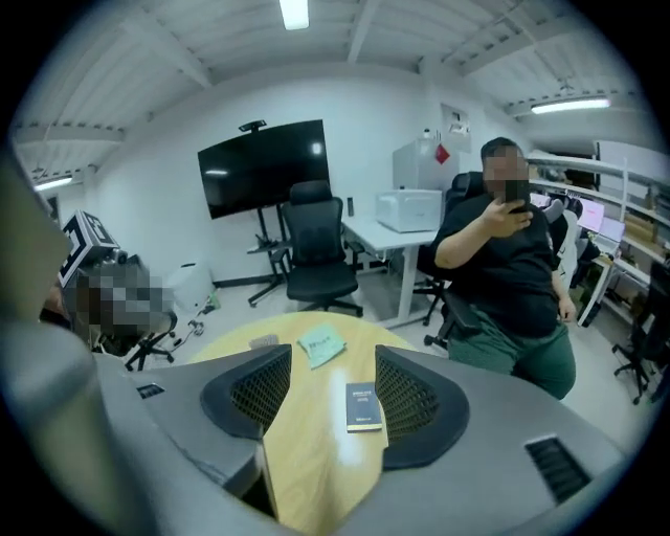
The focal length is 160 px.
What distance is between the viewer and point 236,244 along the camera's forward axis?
2.366m

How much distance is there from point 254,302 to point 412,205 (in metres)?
2.271

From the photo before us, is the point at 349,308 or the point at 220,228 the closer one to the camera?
the point at 349,308

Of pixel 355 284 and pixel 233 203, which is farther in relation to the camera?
pixel 233 203

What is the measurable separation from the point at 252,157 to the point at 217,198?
68.4 cm

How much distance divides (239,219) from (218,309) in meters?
1.455

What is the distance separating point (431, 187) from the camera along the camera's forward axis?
4.867 feet

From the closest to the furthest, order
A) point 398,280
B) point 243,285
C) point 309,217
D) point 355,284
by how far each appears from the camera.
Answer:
1. point 355,284
2. point 309,217
3. point 398,280
4. point 243,285

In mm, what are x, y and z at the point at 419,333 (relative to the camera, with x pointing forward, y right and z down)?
(1279, 856, 596)

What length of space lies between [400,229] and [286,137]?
61.77 inches

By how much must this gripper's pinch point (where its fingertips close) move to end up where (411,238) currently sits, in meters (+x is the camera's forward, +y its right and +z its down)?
(0.837, 0.561, -0.257)

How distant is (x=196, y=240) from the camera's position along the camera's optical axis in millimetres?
2288

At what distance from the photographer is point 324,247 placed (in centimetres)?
153.4

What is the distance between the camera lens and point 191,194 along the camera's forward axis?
6.476 feet

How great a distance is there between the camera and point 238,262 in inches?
98.22

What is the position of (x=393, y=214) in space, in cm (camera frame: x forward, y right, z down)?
(106.8, 48.4, -40.6)

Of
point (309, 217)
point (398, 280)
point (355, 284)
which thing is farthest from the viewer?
point (398, 280)

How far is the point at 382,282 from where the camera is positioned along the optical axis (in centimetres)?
219.7

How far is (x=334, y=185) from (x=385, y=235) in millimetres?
1472

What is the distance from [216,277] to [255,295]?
3.732ft

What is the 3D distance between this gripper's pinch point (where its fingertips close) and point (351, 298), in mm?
1881

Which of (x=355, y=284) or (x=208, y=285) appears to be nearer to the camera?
(x=355, y=284)

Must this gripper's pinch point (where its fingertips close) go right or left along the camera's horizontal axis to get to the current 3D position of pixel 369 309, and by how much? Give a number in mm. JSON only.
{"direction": "right", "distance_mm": 481}

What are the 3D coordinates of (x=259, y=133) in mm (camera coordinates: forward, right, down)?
(1354, -761, -1524)

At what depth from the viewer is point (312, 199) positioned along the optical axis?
4.689 feet

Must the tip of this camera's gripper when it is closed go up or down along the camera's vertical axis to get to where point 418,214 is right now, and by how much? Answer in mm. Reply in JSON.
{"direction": "up", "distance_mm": 437}

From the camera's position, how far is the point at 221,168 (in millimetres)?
1501
